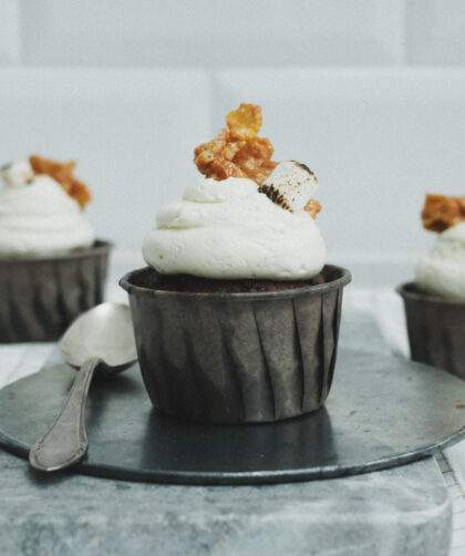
(1) Determine the physical width of the caramel shard @ (237,148). Answer in cm. No need to be exact.
Solution: roughly 2 cm
(2) Does the toasted marshmallow @ (290,185) have a width larger than 3.1 cm? True or false?
Solution: false
(3) Which is the more distant of the white frosting swirl @ (233,235) and the silver spoon @ (86,354)?
Solution: That would be the silver spoon.
(4) how long is the white frosting swirl @ (233,235)
Answer in cm. No need to be exact.
Solution: I'd guess 5 cm.
